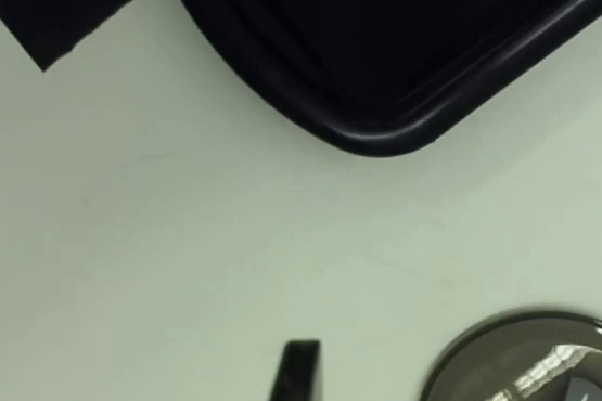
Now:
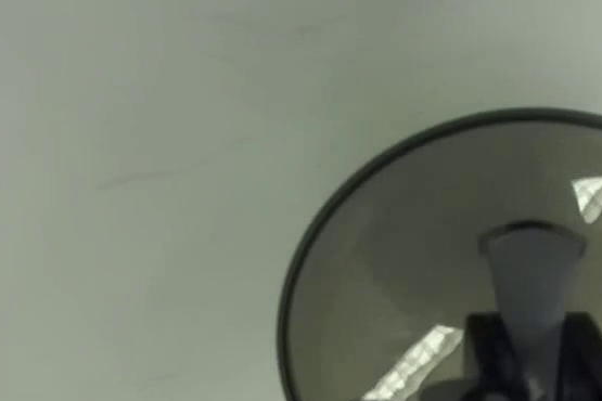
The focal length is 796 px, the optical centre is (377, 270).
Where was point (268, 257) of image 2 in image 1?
out of view
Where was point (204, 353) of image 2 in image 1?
out of view
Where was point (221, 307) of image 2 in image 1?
out of view
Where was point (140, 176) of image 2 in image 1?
hidden
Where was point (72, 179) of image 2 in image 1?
[240, 343]
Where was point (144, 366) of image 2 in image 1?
out of view
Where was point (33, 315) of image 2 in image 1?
out of view
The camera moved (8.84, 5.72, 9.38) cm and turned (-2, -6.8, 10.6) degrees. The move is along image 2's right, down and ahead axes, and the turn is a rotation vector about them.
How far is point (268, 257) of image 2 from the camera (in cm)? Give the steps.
In image 1: out of view, so can't triangulate
Depth ≈ 26.8 cm
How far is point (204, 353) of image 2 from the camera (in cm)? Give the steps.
In image 1: out of view, so can't triangulate
Depth ≈ 28.2 cm
